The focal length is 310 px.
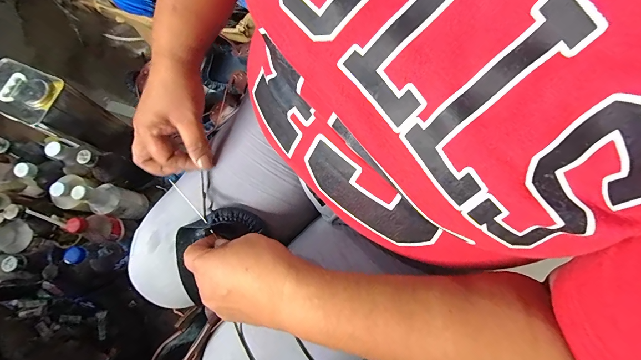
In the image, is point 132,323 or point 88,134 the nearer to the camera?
point 132,323

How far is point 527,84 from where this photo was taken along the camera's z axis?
0.401ft

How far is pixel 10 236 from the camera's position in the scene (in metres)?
0.64

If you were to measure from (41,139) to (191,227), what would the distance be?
83.2 centimetres

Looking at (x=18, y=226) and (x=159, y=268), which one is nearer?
(x=159, y=268)

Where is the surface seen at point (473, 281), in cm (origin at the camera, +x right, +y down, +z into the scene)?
(11.2, 7.4, 22.8)

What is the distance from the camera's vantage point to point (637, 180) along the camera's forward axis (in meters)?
0.11

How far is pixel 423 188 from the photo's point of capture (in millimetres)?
158

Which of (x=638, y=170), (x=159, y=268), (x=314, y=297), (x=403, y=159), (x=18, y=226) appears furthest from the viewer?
(x=18, y=226)

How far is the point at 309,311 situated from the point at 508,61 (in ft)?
0.61

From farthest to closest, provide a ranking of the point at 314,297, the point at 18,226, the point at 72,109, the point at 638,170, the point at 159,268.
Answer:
1. the point at 72,109
2. the point at 18,226
3. the point at 159,268
4. the point at 314,297
5. the point at 638,170

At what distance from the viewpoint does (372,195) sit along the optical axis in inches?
8.69

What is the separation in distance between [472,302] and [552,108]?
0.441 feet

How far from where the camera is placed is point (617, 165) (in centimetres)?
11.7

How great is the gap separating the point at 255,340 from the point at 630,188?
30.2 centimetres

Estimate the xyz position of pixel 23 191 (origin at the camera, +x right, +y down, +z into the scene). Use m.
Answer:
(-0.701, 0.028, 0.732)

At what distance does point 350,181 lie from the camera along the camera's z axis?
0.22 m

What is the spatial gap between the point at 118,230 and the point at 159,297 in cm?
39.4

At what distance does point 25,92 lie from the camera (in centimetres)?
61.0

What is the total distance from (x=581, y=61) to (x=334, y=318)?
0.621 ft

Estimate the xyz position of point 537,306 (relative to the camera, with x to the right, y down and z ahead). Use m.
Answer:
(0.137, 0.080, 0.196)

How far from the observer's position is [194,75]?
31.5cm
